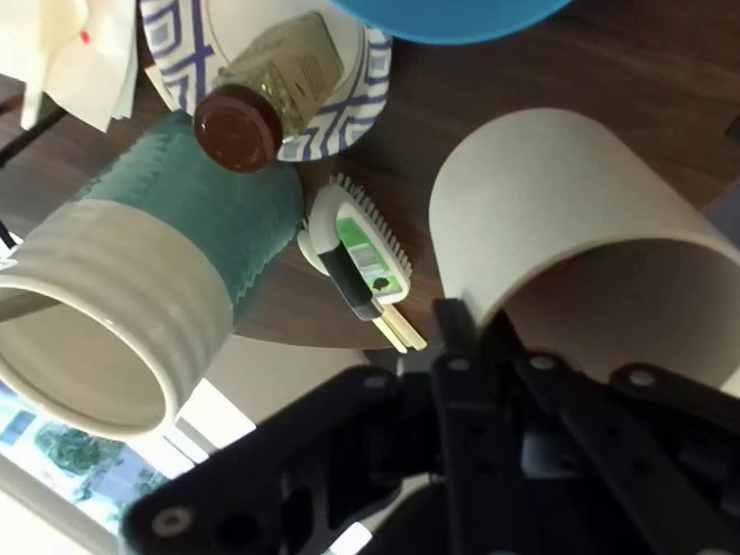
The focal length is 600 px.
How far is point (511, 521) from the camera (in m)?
0.076
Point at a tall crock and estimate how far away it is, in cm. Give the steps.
Pixel: (158, 250)
Edges: (51, 213), (232, 331)
Size in the image = √((232 − 51)² + (331 − 213)²) = 216 px
Actual size ≈ 12.3 cm
Distance = focal length × actual size / size in the image = 600 × 12.3 / 216 = 34.2 cm
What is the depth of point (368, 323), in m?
0.545
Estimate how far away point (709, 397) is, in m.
0.115
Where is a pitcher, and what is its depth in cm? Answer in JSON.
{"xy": [530, 190], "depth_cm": 16.6}
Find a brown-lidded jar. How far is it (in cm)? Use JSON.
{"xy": [279, 86], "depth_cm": 31.8}
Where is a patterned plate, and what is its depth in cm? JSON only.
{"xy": [179, 39], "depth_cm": 37.4}
